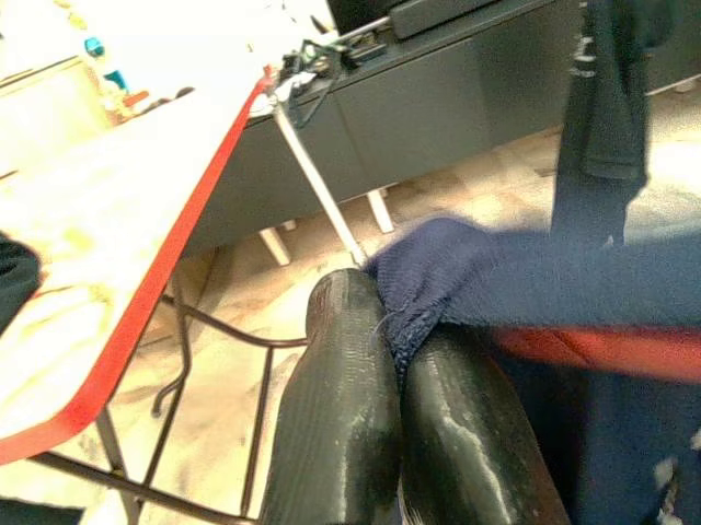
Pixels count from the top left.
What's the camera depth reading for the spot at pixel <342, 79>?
106.4 centimeters
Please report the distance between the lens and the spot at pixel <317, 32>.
133.4 centimeters
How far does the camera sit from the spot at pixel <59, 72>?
118.9 centimeters
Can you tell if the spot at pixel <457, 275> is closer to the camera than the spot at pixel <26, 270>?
yes
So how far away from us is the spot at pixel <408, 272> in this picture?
7.7 centimeters
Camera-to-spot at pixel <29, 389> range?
26.2 centimeters
